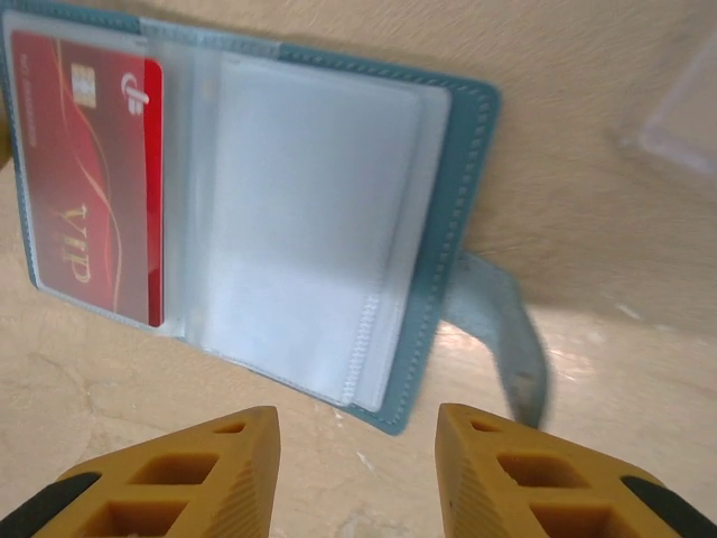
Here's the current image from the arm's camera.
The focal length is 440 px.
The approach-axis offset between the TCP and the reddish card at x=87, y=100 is 6.9 cm.
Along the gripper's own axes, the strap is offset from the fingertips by 3.4 cm right, 0.8 cm up and 3.6 cm forward.
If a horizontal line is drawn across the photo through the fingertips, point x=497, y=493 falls below it.
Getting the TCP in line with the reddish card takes 8.1 cm left and 5.8 cm up.
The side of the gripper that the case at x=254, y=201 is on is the left.
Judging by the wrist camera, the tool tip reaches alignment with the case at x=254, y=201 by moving up.
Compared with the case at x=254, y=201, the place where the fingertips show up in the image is lower.
